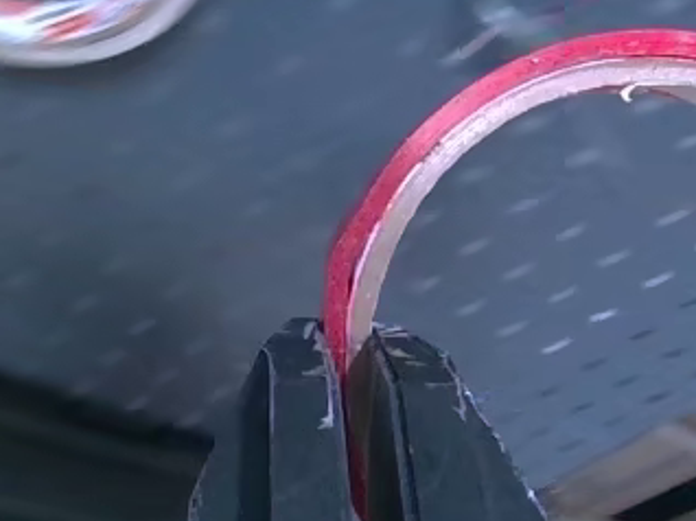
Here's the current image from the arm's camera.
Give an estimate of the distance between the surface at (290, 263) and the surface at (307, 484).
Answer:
210 mm.
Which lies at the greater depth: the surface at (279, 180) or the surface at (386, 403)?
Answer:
The surface at (279, 180).
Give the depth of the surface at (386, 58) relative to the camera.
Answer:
243 mm.
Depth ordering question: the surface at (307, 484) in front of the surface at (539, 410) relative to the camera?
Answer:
Yes.
